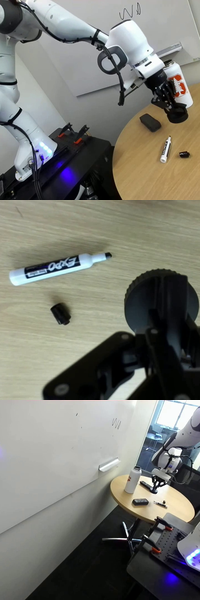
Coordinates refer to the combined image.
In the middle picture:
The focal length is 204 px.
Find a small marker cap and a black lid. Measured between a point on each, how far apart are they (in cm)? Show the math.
Small marker cap: at (60, 313), depth: about 26.7 cm
Black lid: at (139, 302), depth: about 16.8 cm
Gap across the image: about 9.9 cm
Depth gap = 26.7 - 16.8 = 9.9 cm
Total distance = sqrt(gap across the image^2 + depth gap^2) = sqrt(9.9^2 + 9.9^2) = 14.0 cm
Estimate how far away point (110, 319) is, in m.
0.293
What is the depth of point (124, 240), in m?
0.244
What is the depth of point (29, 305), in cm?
27.3
